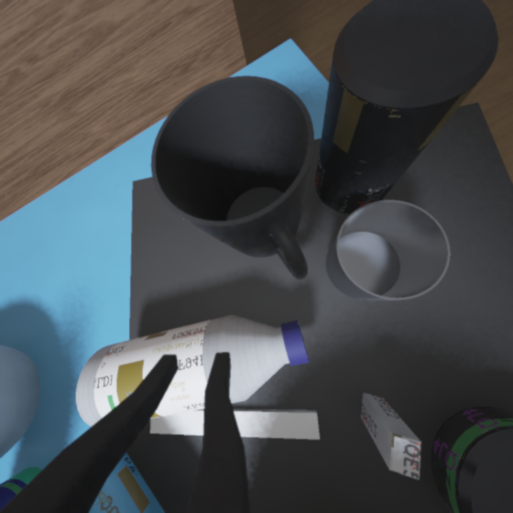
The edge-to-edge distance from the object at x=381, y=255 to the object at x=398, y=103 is 1.6 cm.
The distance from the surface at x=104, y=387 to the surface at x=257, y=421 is 12.0 cm.
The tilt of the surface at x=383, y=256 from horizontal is 0 degrees.
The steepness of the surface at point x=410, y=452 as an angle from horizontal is 0 degrees.
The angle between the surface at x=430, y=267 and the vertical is 0 degrees.
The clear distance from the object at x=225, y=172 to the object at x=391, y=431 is 9.7 cm.
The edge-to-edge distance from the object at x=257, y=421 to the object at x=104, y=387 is 1.3 cm.
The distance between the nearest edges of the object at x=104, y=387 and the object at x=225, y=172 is 3.2 cm.
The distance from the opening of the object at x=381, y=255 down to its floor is 5.9 cm.
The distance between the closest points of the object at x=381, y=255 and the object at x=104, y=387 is 4.3 cm.
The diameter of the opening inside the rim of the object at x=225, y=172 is 8.4 cm.
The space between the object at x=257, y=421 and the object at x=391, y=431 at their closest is 3.4 cm.
